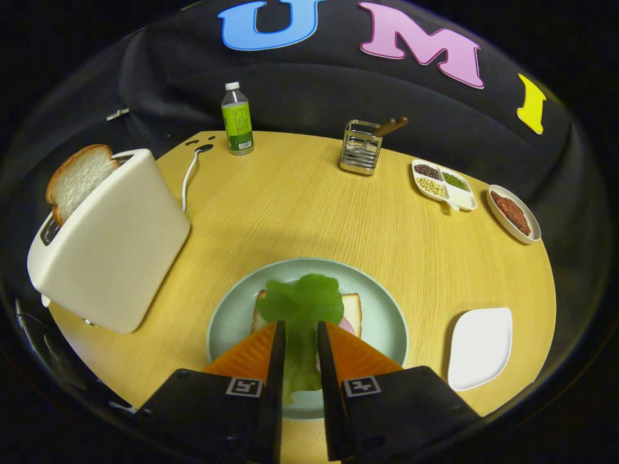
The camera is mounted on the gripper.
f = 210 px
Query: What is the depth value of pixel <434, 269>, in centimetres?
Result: About 25.8 cm
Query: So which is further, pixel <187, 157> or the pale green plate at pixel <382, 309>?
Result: Pixel <187, 157>
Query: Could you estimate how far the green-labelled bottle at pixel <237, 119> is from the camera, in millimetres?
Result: About 370 mm
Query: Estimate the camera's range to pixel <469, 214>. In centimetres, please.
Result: About 35.3 cm
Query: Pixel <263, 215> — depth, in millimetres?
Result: About 313 mm
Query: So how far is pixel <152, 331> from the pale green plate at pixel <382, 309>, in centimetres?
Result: About 27.2 cm
